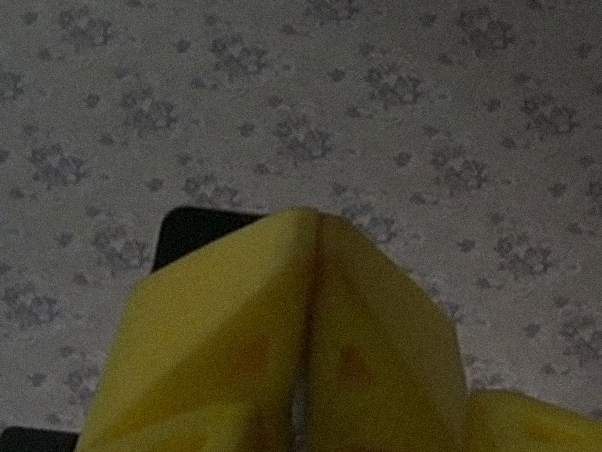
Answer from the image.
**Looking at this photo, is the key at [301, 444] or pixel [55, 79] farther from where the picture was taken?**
pixel [55, 79]

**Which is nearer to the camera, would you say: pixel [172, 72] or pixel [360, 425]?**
pixel [360, 425]

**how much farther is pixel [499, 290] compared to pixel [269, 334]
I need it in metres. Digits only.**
0.580

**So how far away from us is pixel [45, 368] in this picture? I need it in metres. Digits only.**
0.710

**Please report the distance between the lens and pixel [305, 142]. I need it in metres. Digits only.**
0.677

